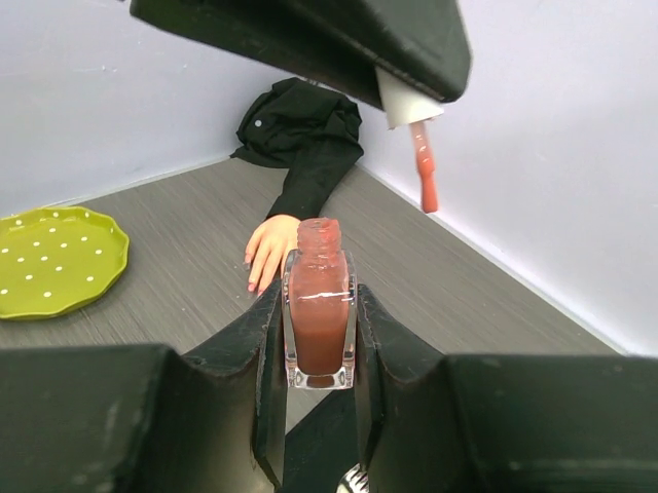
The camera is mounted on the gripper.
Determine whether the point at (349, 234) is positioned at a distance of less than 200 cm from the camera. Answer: yep
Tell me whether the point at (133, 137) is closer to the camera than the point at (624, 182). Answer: nope
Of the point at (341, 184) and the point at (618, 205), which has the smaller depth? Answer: the point at (618, 205)
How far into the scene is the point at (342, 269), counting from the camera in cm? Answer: 11.3 cm
